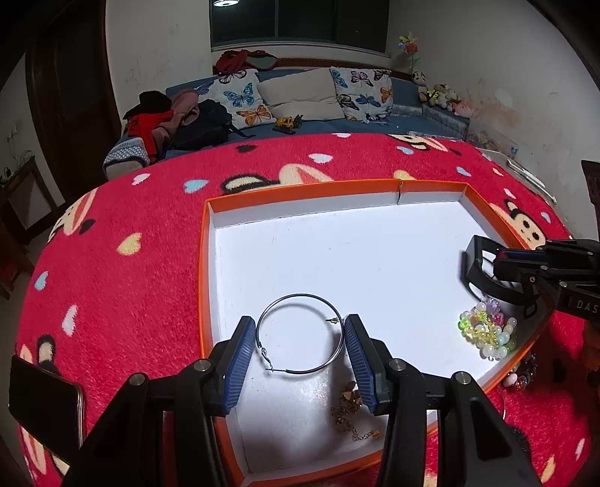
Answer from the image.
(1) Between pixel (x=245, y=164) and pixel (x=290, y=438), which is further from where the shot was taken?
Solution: pixel (x=245, y=164)
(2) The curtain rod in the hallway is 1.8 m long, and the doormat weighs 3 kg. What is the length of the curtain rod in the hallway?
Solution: The curtain rod in the hallway is 1.8 m long.
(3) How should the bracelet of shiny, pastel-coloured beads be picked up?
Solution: Gently, without pulling on its beads
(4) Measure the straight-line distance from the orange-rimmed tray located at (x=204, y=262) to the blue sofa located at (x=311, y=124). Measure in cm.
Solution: 150.0
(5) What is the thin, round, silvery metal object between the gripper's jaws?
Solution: A hoop earring
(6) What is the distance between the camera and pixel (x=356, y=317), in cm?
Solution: 11.1
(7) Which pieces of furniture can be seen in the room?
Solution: A sofa and tables
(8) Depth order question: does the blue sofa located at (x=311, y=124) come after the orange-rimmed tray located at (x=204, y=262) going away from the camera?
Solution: yes
